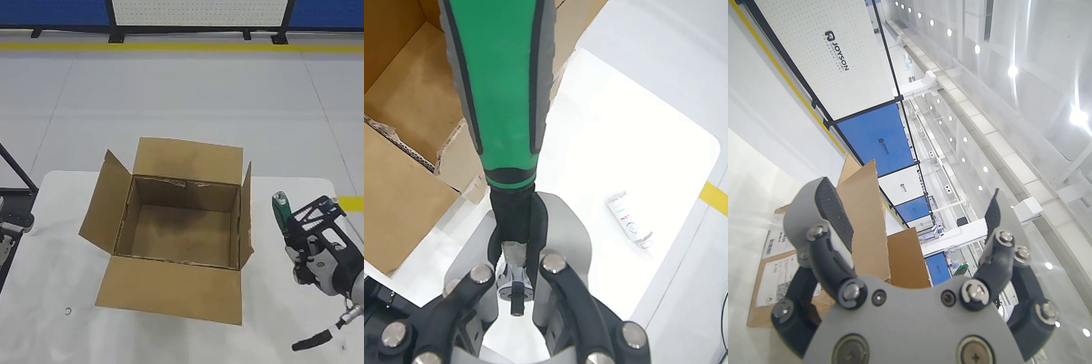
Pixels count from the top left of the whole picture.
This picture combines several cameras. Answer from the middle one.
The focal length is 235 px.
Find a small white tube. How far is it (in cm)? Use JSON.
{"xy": [629, 222], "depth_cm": 42.3}
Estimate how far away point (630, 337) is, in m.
0.071
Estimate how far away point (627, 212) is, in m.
0.414
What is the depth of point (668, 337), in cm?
103.9
